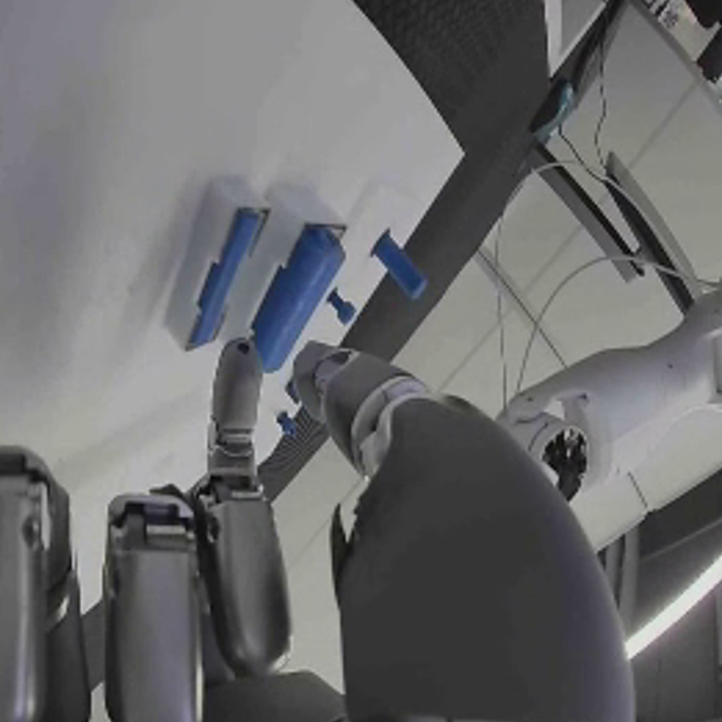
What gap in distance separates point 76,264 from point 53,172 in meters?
0.02

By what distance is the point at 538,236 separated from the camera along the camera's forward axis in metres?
1.35

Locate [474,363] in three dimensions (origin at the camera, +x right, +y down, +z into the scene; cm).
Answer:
(47.4, -0.1, 155.3)

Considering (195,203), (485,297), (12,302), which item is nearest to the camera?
(12,302)

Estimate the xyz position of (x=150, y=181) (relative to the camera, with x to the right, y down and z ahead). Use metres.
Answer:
(-0.054, -0.042, 0.088)

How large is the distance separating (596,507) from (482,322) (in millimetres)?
749

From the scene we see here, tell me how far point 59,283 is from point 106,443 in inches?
3.44

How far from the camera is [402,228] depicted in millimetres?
312

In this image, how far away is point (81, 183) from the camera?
0.228ft

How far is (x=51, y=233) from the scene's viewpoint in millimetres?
68

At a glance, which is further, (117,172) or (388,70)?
(388,70)

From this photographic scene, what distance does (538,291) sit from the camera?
1.41m

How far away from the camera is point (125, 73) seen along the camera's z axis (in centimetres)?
6.5

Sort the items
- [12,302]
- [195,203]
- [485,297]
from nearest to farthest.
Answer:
1. [12,302]
2. [195,203]
3. [485,297]

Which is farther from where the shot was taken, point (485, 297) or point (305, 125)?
point (485, 297)

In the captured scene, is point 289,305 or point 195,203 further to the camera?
point 289,305

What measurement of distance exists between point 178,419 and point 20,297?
134 millimetres

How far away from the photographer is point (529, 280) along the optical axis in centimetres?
140.5

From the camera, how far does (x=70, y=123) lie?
59 mm

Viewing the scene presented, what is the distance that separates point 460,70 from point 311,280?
15.8cm

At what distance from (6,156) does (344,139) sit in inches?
5.20

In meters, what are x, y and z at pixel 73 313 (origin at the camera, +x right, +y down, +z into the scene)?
(-0.081, -0.015, 0.087)

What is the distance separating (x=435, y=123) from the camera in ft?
0.75
